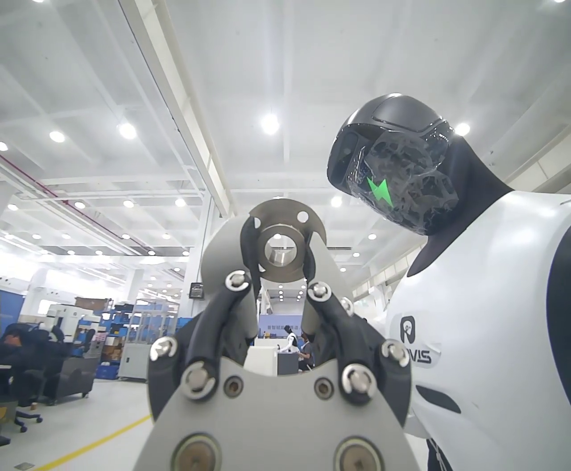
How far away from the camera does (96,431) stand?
7.335 feet

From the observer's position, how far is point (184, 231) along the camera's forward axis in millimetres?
10121

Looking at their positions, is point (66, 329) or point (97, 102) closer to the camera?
point (66, 329)

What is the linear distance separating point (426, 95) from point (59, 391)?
1048.6 cm

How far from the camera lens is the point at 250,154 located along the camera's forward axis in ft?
25.687

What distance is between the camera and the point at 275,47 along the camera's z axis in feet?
16.645

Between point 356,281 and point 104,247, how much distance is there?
12.904 m

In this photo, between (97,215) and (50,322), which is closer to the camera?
(50,322)

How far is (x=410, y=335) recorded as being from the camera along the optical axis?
0.243 metres

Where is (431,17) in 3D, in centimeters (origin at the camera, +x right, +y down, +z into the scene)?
(357.2, -514.1, 437.3)

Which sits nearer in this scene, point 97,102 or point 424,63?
point 424,63

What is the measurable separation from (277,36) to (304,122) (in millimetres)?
2375

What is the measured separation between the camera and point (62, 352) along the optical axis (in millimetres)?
2994

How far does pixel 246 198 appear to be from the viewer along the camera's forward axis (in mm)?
9364

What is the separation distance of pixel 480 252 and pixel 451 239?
0.072 metres

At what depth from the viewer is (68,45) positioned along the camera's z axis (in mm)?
4875

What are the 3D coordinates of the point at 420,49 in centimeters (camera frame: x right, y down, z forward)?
(364.7, -482.1, 501.6)
